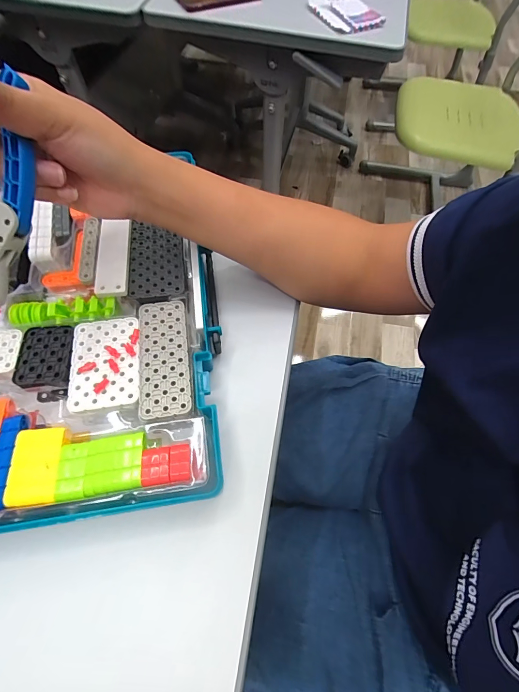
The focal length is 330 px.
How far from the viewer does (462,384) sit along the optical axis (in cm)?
23.9

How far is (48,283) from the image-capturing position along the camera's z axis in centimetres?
30.0

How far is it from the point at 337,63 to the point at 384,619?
838 millimetres

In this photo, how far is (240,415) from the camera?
289 mm

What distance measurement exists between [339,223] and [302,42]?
1.659ft

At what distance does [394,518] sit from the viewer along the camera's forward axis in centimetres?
33.5

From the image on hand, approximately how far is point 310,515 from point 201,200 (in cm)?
38.1

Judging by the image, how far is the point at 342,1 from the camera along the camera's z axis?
60.9cm

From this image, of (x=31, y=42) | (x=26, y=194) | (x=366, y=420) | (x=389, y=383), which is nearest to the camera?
(x=26, y=194)

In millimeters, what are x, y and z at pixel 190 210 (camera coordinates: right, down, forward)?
(-54, -106, 267)

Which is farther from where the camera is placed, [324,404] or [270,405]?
[324,404]

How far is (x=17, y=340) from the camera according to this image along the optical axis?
272 millimetres

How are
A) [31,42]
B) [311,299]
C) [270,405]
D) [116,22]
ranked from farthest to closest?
1. [31,42]
2. [116,22]
3. [311,299]
4. [270,405]

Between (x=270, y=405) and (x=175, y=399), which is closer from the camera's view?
(x=175, y=399)

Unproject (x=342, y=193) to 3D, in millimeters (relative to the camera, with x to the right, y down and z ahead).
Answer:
(314, -572, 1252)

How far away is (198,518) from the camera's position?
25.0cm

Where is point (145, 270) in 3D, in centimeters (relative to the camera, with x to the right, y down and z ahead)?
(-10.2, -6.7, 30.7)

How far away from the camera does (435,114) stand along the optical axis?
0.90 meters

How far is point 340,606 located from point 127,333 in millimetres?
331

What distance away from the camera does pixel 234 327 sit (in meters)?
0.33

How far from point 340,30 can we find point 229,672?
2.798 feet

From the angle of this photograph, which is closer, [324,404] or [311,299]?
[311,299]

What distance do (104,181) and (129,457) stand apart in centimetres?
19.0
